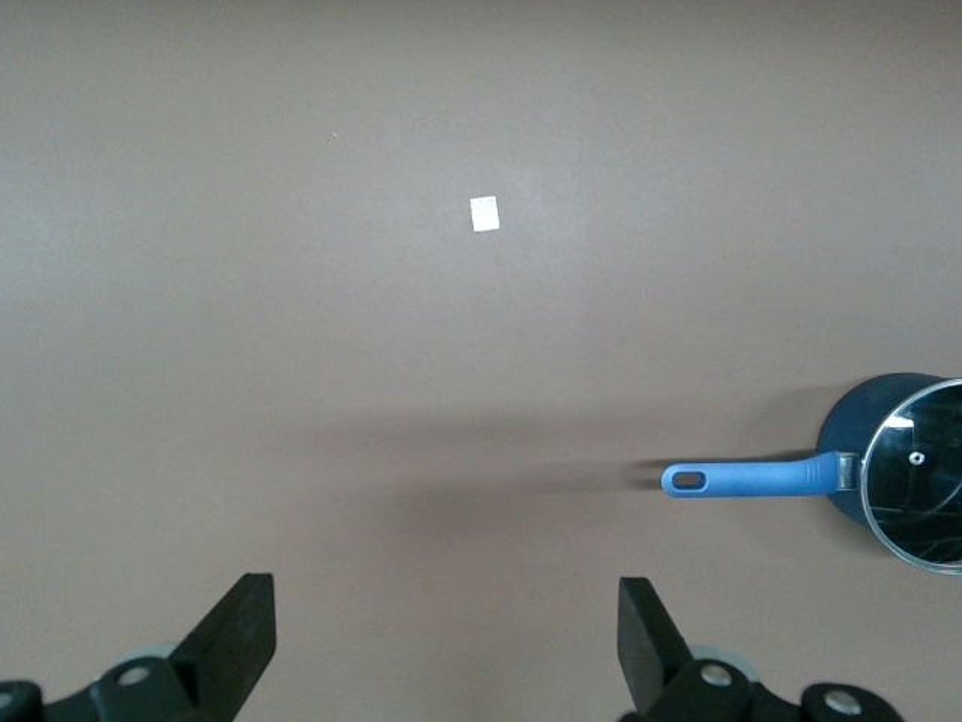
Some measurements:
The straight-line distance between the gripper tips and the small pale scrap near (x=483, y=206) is 44.4 centimeters.
